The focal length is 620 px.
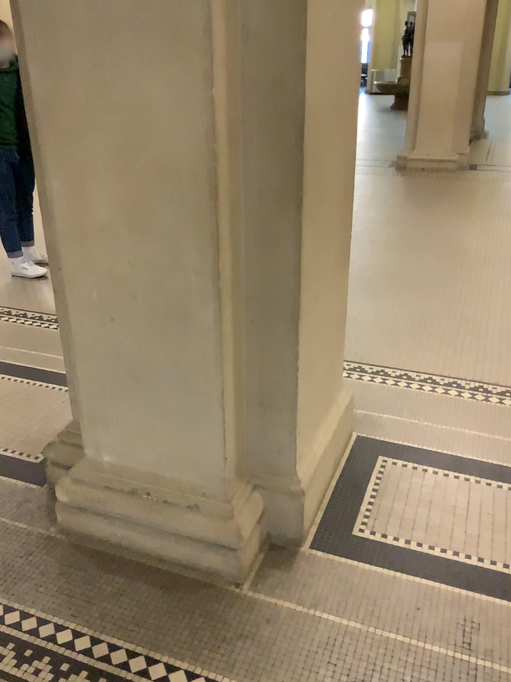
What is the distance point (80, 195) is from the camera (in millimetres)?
1734

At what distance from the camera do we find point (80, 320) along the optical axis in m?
1.91

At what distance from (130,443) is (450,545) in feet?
3.72

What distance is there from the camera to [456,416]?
286 centimetres

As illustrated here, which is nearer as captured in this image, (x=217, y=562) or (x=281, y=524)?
(x=217, y=562)

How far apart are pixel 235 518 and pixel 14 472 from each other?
3.52 feet

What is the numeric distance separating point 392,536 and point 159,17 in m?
1.75

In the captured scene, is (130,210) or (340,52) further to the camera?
(340,52)

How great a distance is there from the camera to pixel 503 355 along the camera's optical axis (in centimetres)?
344

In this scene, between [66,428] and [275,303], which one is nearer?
[275,303]

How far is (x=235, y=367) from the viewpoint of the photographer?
185 cm

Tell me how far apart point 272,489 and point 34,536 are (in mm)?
855

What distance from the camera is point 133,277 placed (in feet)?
5.83

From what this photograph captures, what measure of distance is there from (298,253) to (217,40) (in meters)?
0.60

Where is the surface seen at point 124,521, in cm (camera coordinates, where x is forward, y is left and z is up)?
(209, 44, -61)

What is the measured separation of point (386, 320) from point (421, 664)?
2458 millimetres

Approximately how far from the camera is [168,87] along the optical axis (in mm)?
1508

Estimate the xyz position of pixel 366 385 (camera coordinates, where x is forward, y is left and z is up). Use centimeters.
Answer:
(315, -57, -22)

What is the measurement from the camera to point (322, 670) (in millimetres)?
1694

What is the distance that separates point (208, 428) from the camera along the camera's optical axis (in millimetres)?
1903

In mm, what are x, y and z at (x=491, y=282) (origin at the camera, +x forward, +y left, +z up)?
(4515, -1731, 426)

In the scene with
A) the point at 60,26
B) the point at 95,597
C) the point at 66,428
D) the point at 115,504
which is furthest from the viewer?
the point at 66,428

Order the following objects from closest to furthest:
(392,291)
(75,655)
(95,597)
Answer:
1. (75,655)
2. (95,597)
3. (392,291)
